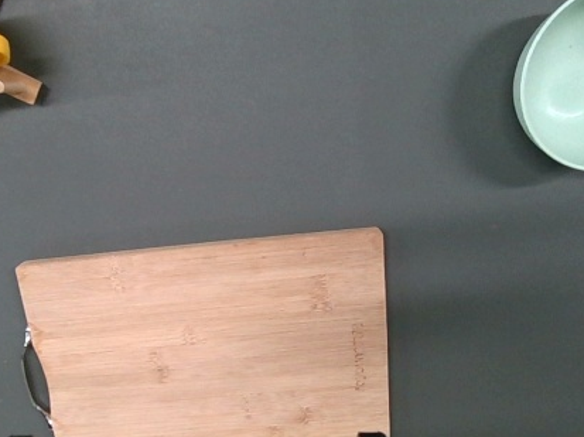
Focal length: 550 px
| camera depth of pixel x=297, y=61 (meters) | 0.466 |
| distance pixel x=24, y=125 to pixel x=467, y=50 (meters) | 0.378 |
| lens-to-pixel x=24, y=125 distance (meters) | 0.461 |
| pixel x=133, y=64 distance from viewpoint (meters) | 0.458 |
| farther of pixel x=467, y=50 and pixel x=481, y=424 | pixel x=481, y=424 |
